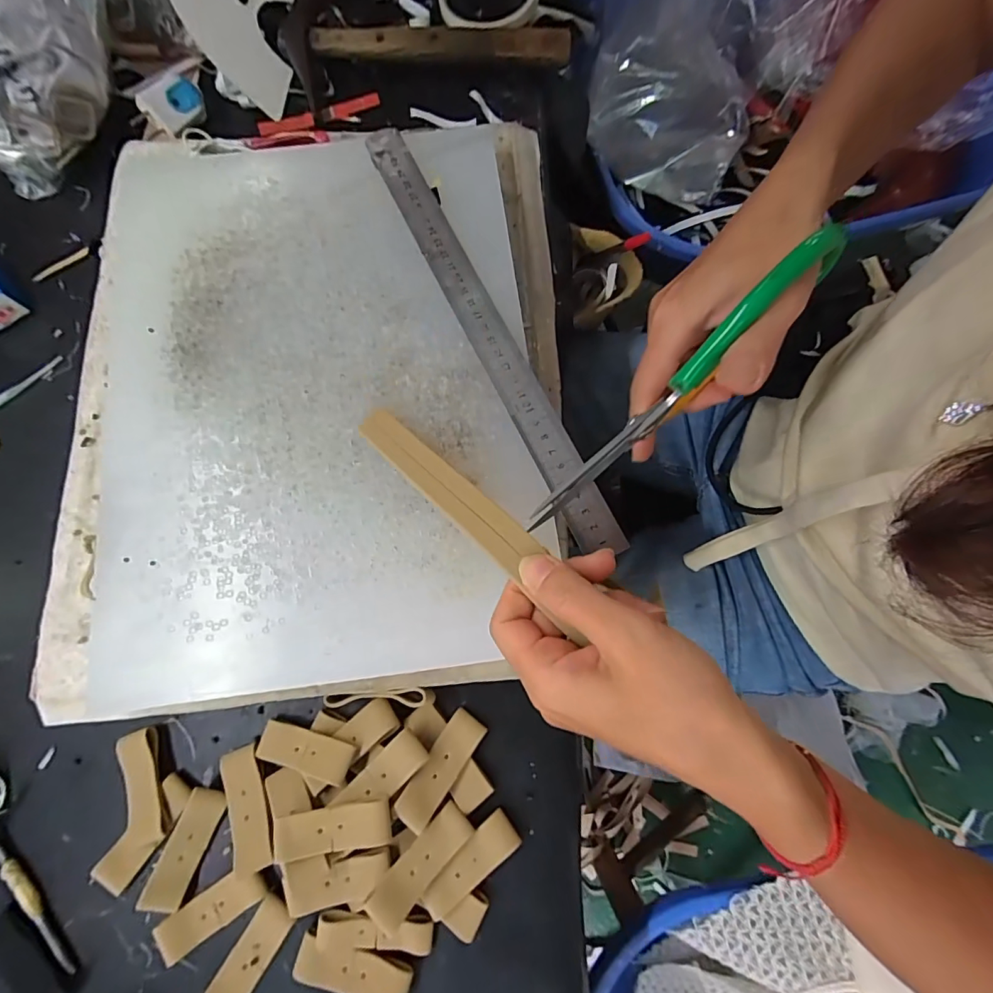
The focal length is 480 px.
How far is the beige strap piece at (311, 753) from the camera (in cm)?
27.2
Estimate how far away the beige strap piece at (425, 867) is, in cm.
25.5
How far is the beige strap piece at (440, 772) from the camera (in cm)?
26.8
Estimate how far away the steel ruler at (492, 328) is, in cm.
30.0
